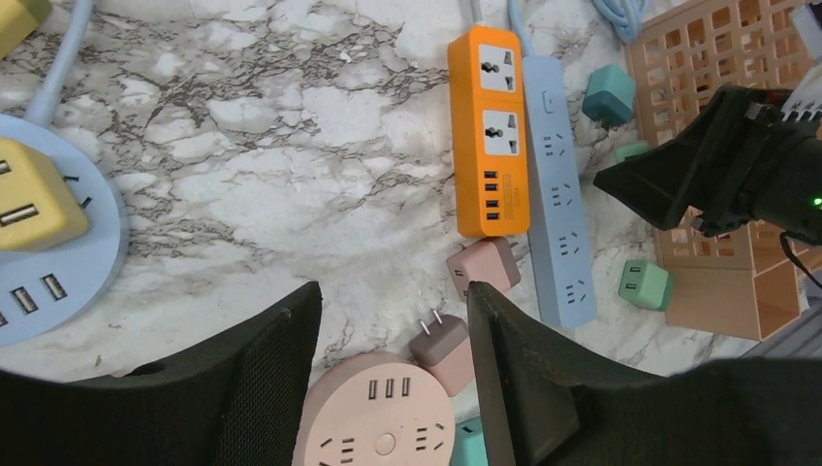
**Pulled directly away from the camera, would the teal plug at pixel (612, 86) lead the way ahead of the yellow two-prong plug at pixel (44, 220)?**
yes

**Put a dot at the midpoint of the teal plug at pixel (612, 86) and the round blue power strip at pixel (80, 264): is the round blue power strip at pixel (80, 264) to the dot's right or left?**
left

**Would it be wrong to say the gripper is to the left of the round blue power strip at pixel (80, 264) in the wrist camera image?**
yes

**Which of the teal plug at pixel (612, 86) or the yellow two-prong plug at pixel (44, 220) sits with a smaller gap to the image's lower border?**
the yellow two-prong plug

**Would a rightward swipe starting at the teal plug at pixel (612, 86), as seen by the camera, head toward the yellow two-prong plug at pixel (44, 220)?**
no

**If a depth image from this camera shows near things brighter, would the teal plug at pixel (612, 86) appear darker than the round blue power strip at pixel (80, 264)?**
yes

